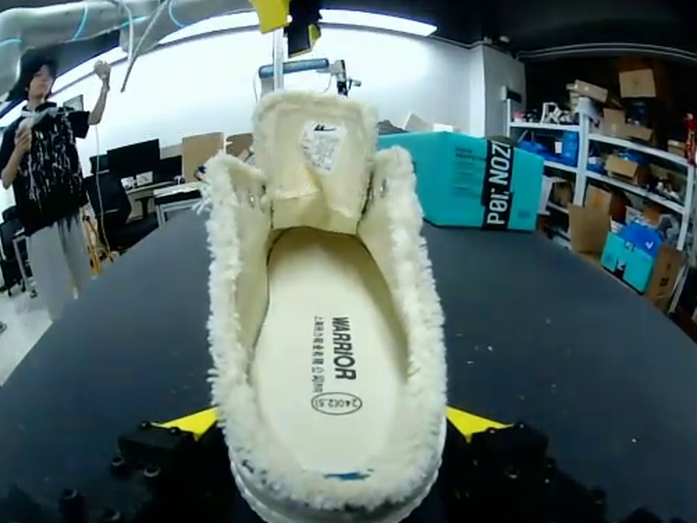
* **depth to the point at [96, 266]:** 193.2 centimeters
* **camera range to the point at [461, 331]:** 17.8 centimeters
* **the point at [487, 130] z distance from camera:** 351.6 centimeters
* **the point at [271, 399] z distance from camera:** 8.9 centimeters
* **line length the point at [573, 241] to the point at [487, 130]:** 301.1 centimeters
* **depth of the point at [465, 380]:** 13.6 centimeters
* **camera-nearest of the point at [573, 241] and the point at [199, 445]:** The point at [199, 445]
* **straight-line distance the point at [465, 380] to the point at [199, 445]:** 12.8 centimeters
